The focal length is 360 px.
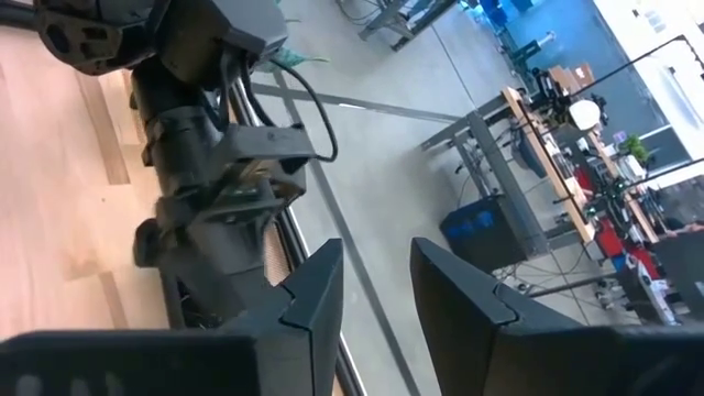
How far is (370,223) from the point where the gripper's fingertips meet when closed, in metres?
2.072

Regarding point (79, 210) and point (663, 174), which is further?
point (663, 174)

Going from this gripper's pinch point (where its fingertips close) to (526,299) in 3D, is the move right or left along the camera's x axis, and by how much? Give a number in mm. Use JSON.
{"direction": "right", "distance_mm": 23}

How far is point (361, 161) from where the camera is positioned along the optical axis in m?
2.379

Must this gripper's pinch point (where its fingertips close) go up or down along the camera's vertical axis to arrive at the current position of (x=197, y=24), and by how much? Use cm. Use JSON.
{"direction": "up", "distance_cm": 12.6}

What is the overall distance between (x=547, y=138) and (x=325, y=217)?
6.301ft

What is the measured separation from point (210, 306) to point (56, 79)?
1.183 ft

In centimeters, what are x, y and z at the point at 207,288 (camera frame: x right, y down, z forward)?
(-9.7, 6.3, 24.0)

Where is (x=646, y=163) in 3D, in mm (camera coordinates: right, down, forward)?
(2994, -324, 3589)

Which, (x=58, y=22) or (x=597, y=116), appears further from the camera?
(x=597, y=116)

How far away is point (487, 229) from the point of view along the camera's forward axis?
8.344 feet

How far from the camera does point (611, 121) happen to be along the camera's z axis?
378.2cm

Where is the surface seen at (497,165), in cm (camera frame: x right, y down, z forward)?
(112.2, -22.9, 273.4)

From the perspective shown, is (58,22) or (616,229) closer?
(58,22)

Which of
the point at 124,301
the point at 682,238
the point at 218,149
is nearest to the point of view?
the point at 218,149

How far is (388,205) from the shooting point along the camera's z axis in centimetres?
240.8

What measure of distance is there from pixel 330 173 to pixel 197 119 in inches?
72.63

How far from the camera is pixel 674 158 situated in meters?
3.456

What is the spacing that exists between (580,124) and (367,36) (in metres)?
1.926

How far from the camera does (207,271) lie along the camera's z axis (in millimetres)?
236

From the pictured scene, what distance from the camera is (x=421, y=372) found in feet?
6.557

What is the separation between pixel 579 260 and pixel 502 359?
3777mm

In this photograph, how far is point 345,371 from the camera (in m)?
0.501

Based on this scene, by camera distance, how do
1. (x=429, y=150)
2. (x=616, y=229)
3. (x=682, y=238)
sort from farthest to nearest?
1. (x=429, y=150)
2. (x=616, y=229)
3. (x=682, y=238)

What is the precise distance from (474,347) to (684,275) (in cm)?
300.7

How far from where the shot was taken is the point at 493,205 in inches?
98.35

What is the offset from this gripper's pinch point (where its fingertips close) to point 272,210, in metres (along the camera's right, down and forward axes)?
(-0.067, -0.008, 0.148)
